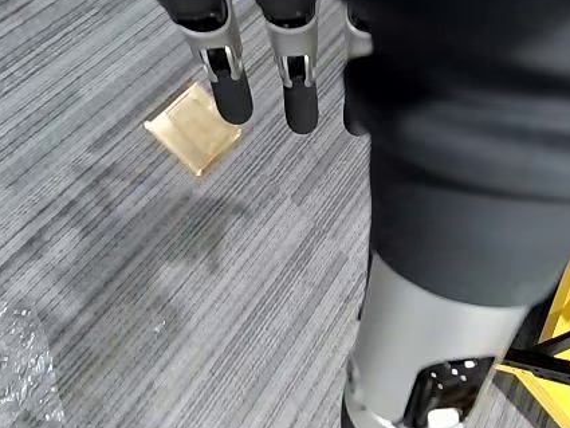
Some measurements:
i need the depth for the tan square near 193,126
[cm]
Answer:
69.5 cm.
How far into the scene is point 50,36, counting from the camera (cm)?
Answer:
66.3 cm.
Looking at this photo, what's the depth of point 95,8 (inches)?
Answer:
27.3 in.
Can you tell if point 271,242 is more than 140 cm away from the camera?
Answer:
No.
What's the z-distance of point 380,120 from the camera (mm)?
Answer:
69 mm.
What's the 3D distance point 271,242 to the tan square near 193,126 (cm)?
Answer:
22.6 cm.
